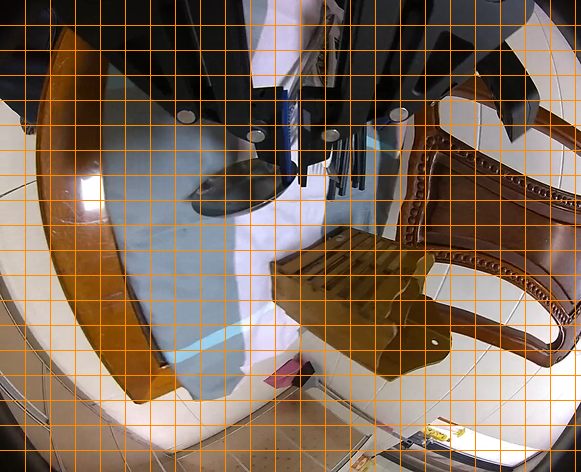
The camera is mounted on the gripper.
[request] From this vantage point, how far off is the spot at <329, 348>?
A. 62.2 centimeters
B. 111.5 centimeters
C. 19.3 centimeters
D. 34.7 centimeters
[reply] B. 111.5 centimeters
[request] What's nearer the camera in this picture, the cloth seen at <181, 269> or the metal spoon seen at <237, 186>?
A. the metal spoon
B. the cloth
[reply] A. the metal spoon
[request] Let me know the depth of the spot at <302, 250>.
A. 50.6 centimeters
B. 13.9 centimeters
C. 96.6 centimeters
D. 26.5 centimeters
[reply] D. 26.5 centimeters
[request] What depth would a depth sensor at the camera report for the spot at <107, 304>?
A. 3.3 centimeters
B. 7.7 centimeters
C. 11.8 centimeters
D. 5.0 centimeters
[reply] C. 11.8 centimeters
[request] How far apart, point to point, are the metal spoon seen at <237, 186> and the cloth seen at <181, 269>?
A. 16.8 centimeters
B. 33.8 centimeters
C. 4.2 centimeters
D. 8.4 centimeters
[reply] D. 8.4 centimeters
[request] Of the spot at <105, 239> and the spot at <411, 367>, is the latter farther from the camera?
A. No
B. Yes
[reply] B. Yes
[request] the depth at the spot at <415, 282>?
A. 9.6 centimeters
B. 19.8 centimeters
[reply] B. 19.8 centimeters
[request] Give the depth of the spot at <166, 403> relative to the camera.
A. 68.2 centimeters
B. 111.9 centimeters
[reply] A. 68.2 centimeters
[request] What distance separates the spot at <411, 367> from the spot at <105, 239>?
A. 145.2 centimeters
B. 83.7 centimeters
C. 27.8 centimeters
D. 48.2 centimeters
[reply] C. 27.8 centimeters
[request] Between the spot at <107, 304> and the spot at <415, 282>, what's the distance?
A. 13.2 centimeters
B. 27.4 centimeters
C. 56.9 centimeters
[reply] B. 27.4 centimeters
